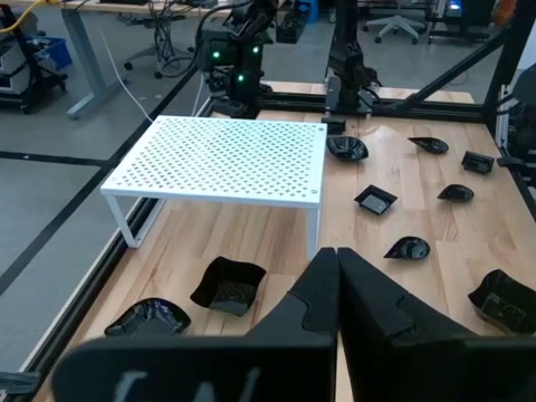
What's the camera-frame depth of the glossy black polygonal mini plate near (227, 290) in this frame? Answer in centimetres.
53.0 centimetres.

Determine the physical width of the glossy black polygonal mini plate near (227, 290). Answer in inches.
3.3 inches.

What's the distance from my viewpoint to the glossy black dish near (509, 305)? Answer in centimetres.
50.5 centimetres.

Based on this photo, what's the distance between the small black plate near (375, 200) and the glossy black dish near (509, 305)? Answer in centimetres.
28.9 centimetres.

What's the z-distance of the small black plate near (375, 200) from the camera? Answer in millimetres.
700 millimetres.

